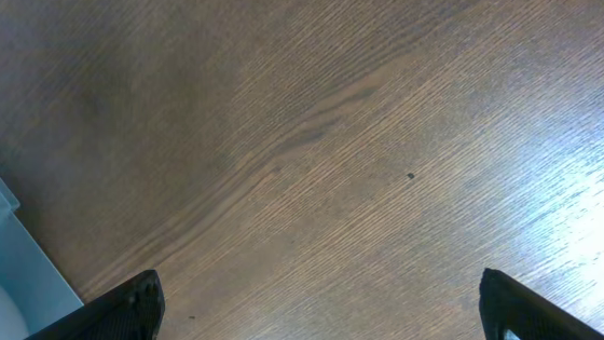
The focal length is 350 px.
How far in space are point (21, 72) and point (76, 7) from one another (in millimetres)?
84

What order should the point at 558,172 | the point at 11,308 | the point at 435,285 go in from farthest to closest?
the point at 11,308, the point at 435,285, the point at 558,172

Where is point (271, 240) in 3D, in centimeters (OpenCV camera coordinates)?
(-2.6, 5.9, 29.9)

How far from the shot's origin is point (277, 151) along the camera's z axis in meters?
0.287

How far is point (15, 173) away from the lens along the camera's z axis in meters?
0.345

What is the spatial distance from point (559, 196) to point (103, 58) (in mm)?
386

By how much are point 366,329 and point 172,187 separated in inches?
8.10

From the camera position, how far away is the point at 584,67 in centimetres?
23.2

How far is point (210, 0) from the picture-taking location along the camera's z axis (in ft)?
0.923

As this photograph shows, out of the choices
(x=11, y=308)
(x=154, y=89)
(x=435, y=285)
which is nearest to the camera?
(x=435, y=285)

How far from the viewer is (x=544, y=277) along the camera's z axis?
0.257m

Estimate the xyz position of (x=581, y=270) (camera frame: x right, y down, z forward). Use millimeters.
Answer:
(207, 74, 251)

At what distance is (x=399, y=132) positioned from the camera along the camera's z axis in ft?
0.868

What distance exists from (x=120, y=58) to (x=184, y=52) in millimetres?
62

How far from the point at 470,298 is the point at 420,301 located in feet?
0.127

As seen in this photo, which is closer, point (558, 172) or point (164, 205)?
point (558, 172)

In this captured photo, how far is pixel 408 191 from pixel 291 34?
0.153 meters

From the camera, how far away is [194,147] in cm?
30.2

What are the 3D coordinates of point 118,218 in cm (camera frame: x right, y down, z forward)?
(-16.9, 4.5, 32.7)

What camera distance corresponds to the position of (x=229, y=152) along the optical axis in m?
0.296

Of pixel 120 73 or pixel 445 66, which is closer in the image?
pixel 445 66

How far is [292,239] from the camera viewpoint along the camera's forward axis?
294mm

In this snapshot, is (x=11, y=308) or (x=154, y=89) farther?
(x=11, y=308)
